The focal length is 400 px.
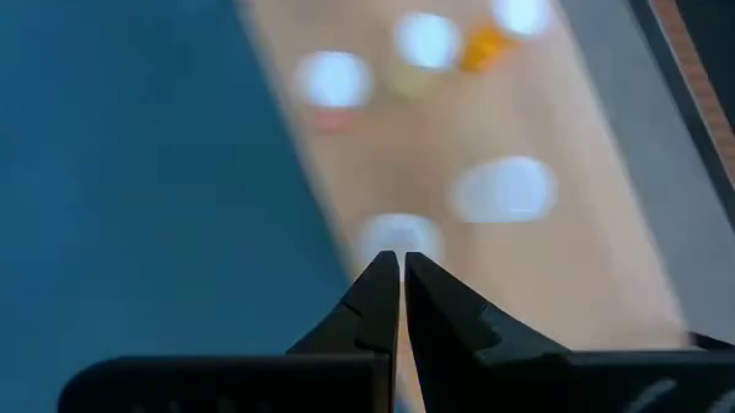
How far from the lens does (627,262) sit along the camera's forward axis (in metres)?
0.267

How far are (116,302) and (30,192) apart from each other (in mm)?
87

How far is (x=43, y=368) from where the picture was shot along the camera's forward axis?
0.796 feet

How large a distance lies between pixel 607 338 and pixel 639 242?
0.068 m

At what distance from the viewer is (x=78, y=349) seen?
0.245 meters

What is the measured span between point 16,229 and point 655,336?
41.8 cm

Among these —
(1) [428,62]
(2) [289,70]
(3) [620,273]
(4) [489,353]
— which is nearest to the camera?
(4) [489,353]

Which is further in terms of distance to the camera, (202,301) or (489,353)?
(202,301)

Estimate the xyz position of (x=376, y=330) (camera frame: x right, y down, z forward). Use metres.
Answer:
(0.001, 0.020, 0.065)

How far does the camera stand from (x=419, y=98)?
0.831 feet

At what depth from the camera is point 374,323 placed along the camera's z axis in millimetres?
67

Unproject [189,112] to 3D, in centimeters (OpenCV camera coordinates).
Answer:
(-11.2, -5.9, 25.6)

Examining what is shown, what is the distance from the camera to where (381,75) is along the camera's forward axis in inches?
9.87

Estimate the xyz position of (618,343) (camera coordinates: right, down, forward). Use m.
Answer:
(0.168, 0.092, 0.265)

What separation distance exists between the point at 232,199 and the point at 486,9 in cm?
20.5

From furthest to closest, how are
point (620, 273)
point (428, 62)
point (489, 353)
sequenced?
point (620, 273)
point (428, 62)
point (489, 353)

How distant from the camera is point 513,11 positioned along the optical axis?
0.653ft

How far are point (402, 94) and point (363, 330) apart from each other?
8.20 inches

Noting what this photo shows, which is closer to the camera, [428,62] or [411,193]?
[428,62]

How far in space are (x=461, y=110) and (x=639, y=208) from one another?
0.140m

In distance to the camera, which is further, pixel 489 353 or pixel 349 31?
pixel 349 31

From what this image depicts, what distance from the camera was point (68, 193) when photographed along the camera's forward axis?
0.824ft

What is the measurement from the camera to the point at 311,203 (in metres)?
0.253
